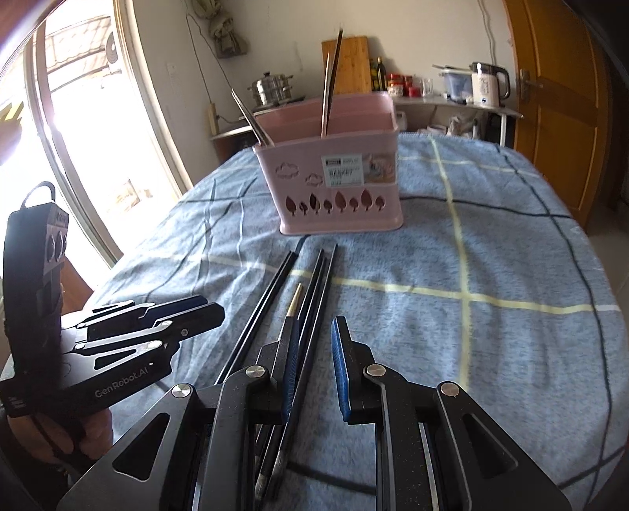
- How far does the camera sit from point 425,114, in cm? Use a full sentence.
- The camera sees point 425,114 at a depth of 121.5 centimetres.
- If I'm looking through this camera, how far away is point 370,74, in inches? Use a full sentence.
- Point 370,74 sits 44.1 inches from the camera.
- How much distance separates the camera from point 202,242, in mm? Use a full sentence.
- From the viewpoint of this photo, point 202,242 is 316 millimetres away.
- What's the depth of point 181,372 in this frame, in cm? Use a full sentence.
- From the viewpoint of this photo, point 181,372 is 17.5 centimetres away.
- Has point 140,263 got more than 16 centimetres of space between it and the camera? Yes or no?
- Yes
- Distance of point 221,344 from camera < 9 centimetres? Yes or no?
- No
